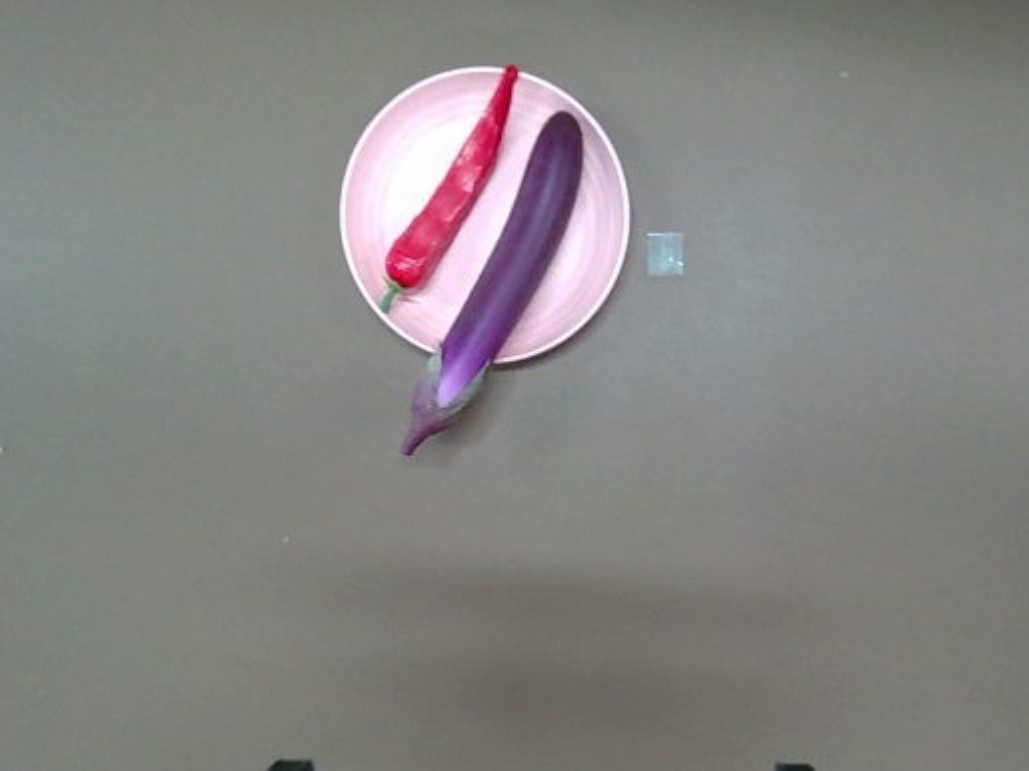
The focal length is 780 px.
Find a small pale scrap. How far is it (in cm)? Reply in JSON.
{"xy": [668, 252], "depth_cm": 55.2}
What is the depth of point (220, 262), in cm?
55.9
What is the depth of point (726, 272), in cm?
55.2
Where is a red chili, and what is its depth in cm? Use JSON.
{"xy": [452, 190], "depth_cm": 52.9}
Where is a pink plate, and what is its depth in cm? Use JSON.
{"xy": [374, 180], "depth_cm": 53.7}
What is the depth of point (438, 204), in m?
0.530
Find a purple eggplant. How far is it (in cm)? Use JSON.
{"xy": [512, 262], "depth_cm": 51.3}
